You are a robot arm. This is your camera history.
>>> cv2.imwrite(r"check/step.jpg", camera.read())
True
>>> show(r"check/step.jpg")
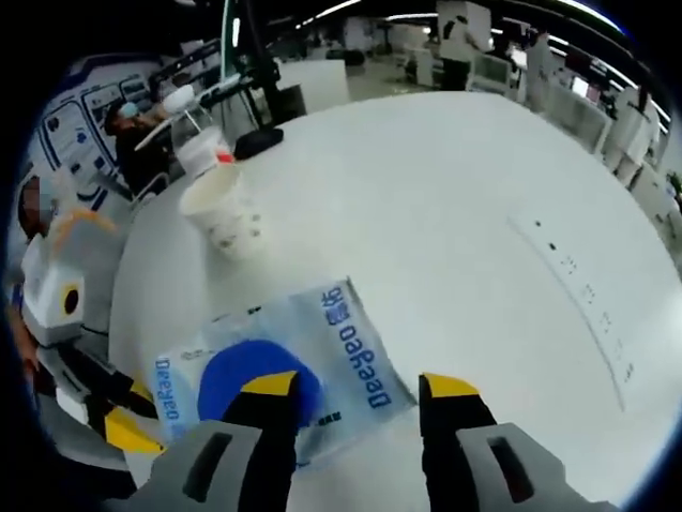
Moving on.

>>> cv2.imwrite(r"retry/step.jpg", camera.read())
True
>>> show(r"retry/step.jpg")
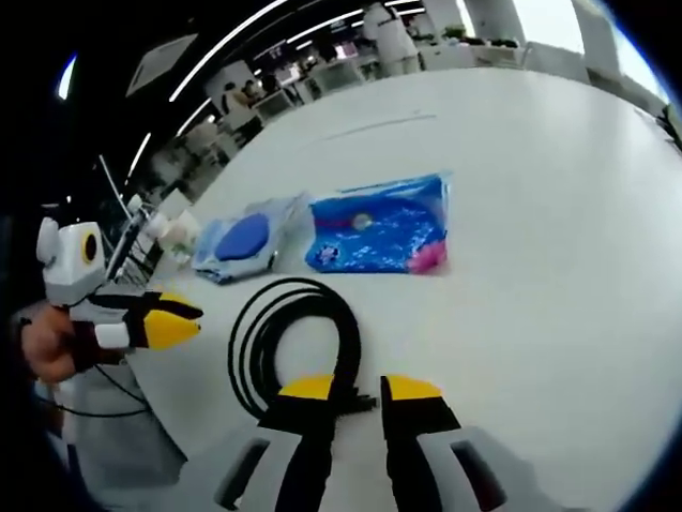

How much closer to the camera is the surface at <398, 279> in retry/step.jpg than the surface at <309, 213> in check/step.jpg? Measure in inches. 3.0
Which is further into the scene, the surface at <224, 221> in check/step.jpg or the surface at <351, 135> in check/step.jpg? surface at <351, 135> in check/step.jpg
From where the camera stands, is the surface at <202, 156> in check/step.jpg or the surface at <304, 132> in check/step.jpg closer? surface at <202, 156> in check/step.jpg
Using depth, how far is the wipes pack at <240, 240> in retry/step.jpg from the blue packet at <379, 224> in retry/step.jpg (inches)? 7.7
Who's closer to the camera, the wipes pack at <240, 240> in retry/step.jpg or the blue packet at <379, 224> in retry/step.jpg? blue packet
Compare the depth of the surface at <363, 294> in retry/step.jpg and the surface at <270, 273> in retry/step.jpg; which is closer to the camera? surface at <363, 294> in retry/step.jpg
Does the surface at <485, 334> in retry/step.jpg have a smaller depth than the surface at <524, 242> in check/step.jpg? Yes
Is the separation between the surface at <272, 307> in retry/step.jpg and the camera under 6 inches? No
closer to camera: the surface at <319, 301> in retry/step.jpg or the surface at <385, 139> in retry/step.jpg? surface at <319, 301> in retry/step.jpg
